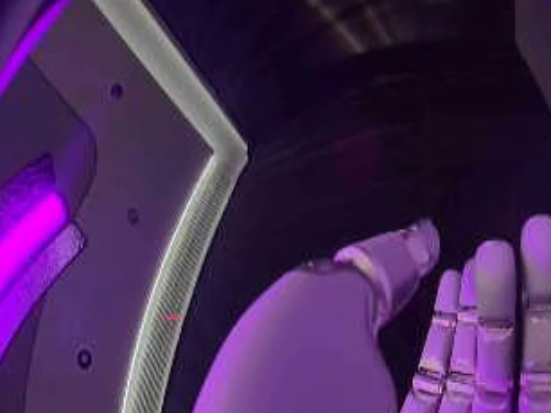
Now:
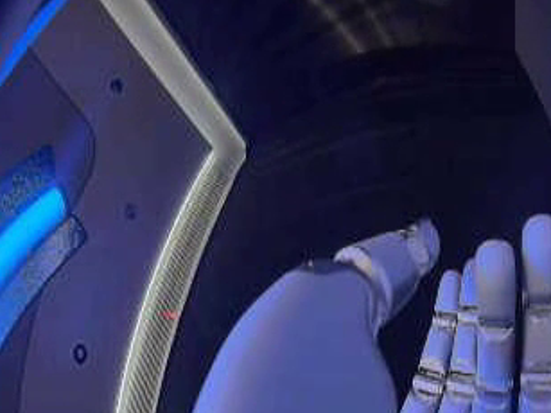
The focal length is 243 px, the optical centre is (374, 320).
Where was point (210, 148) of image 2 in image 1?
[211, 151]
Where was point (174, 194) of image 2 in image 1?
[176, 198]
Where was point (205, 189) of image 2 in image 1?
[207, 192]
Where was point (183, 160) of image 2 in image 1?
[185, 164]
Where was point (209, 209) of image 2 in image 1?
[211, 212]
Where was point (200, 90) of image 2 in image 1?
[200, 94]
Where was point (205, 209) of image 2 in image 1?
[207, 212]
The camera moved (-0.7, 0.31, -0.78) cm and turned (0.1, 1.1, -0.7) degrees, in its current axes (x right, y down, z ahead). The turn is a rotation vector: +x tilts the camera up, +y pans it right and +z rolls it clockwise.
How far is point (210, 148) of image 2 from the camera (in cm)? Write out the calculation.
Match in image 1: (211, 151)
Lens distortion: too large to triangulate
Depth by eye ≈ 136.6 cm
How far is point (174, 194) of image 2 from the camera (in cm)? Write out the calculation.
Match in image 1: (176, 198)
Lens distortion: too large to triangulate
Depth by eye ≈ 118.5 cm
